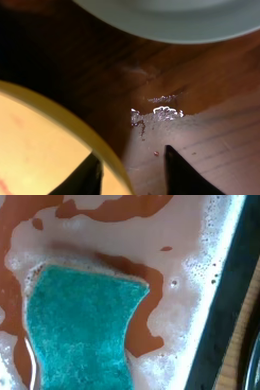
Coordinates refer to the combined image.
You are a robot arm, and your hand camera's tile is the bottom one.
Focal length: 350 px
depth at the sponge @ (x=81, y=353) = 20.8 cm.
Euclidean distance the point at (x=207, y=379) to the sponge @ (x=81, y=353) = 9.5 cm.
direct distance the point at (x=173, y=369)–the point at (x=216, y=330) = 4.3 cm.
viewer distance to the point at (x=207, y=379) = 24.3 cm.
